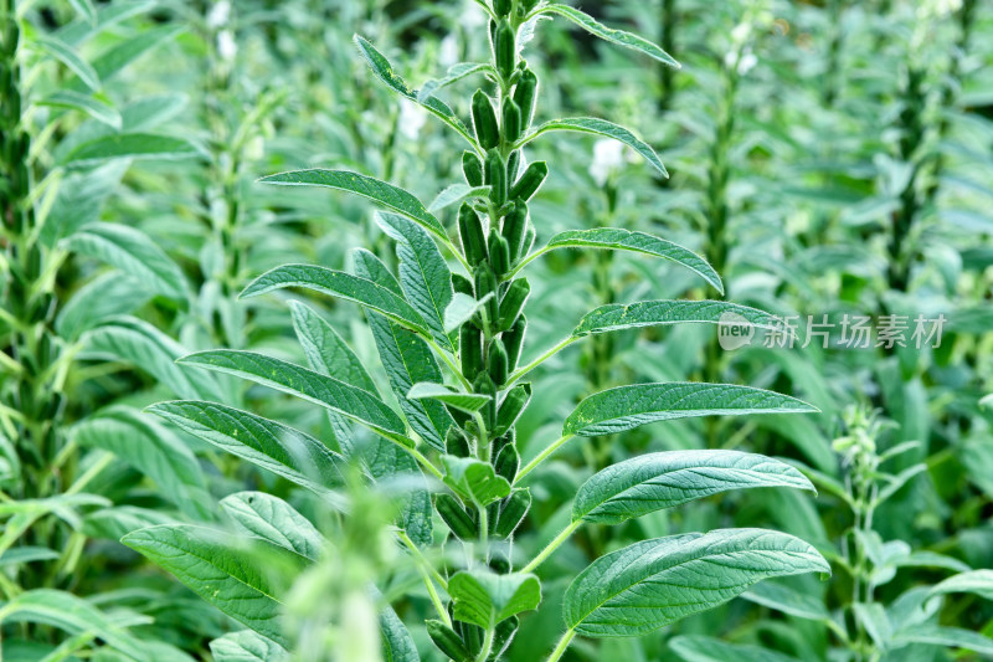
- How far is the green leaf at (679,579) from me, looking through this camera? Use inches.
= 21.0
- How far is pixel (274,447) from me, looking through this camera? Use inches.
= 20.6
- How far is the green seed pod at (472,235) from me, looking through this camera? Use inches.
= 21.3
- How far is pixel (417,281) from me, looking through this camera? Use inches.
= 21.7
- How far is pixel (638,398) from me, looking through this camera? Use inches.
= 20.9
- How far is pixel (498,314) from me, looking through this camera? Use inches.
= 21.3
